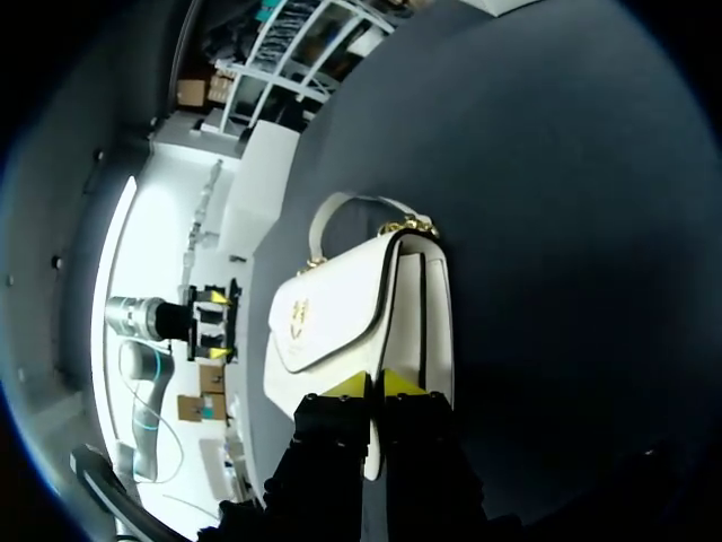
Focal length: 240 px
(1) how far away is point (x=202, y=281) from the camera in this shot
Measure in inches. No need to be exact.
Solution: about 92 in
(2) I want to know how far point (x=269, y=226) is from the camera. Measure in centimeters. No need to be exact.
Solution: about 59 cm
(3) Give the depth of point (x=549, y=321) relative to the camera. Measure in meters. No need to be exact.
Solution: about 0.09 m
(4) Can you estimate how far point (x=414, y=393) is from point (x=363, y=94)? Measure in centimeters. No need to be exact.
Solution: about 42 cm
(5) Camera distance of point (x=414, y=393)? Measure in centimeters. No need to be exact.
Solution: about 8 cm
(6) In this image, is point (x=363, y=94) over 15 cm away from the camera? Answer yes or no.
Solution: yes
